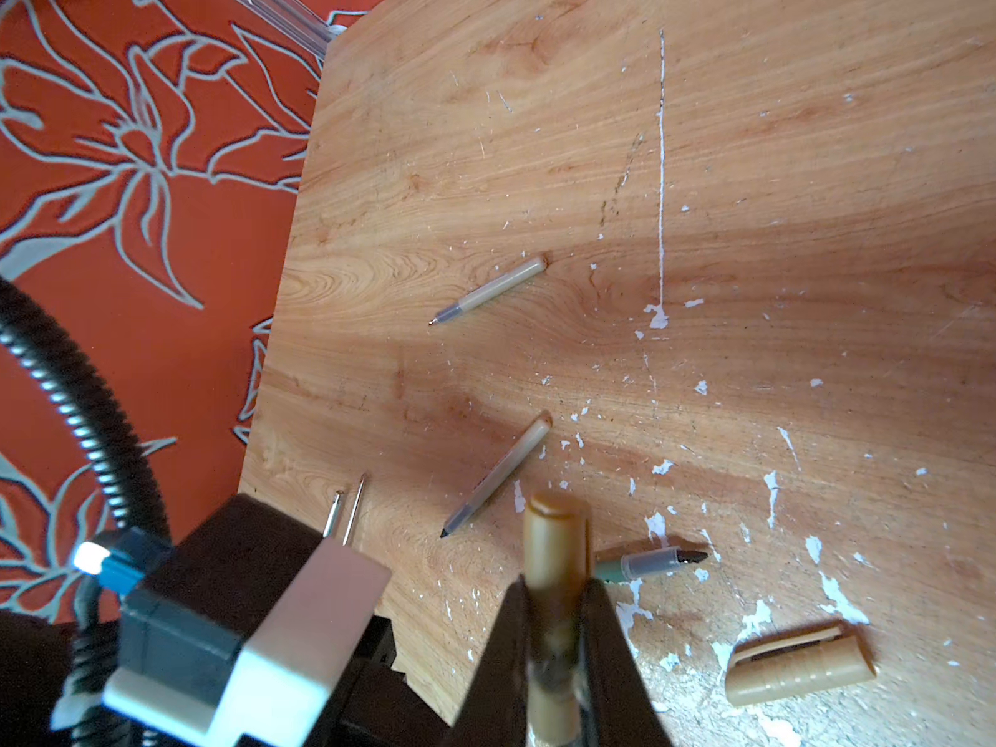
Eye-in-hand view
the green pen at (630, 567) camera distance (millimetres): 216
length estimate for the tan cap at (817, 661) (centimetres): 6
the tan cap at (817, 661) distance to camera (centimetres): 16
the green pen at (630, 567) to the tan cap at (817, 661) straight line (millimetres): 83
